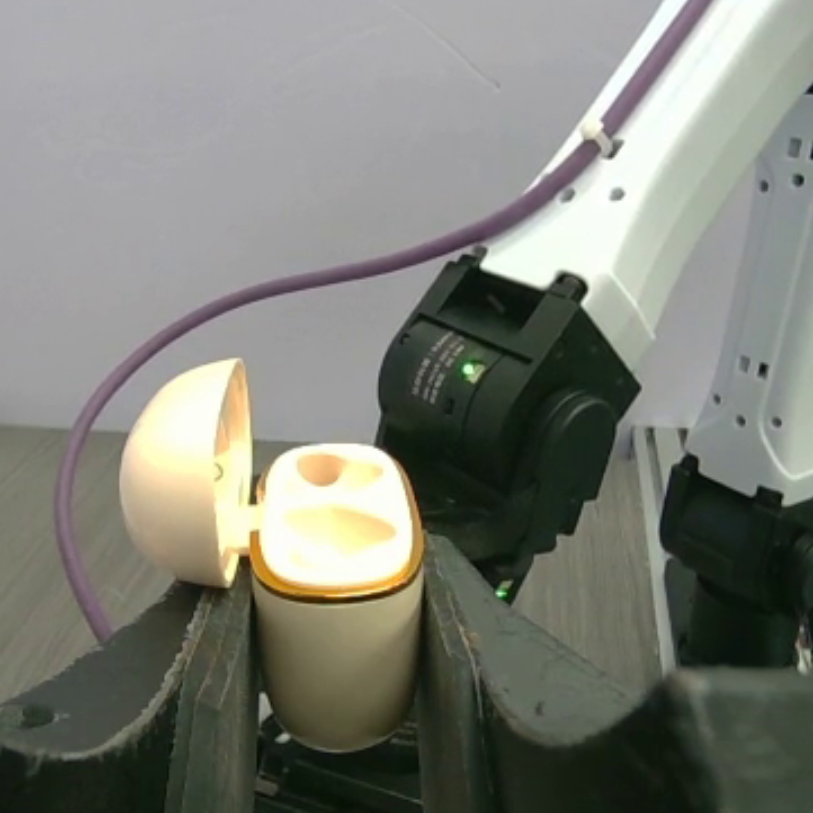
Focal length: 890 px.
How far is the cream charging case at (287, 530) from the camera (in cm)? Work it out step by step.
True span ≈ 5.1 cm
Opposite edges: (168, 383), (413, 686)
Apparent span = √((413 − 168)² + (686 − 383)²) = 390 px
Distance = focal length × true span ÷ apparent span = 890 × 5.1 ÷ 390 = 11.6 cm
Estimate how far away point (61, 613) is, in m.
0.63
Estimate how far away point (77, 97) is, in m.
0.78
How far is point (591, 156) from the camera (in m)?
0.32
